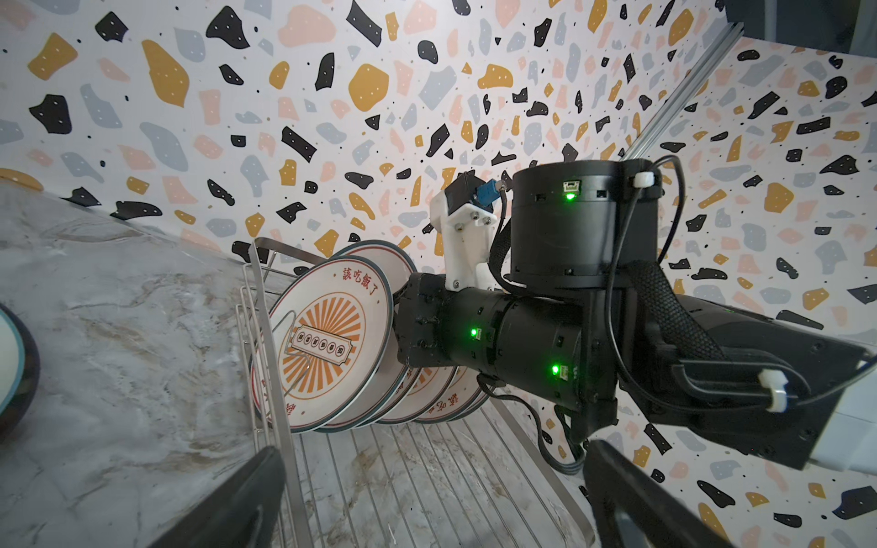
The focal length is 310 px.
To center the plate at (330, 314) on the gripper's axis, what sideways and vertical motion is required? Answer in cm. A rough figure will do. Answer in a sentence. Go 11 cm left and 9 cm down.
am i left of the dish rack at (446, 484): yes
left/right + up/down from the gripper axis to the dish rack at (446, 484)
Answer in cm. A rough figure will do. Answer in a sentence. It's 2 cm right and 31 cm down.
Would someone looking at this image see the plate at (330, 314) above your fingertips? Yes.
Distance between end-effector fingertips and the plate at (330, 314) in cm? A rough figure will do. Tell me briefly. Approximately 27 cm.
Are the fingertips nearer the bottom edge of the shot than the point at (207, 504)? No.
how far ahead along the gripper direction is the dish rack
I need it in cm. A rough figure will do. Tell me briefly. About 20 cm, forward only.
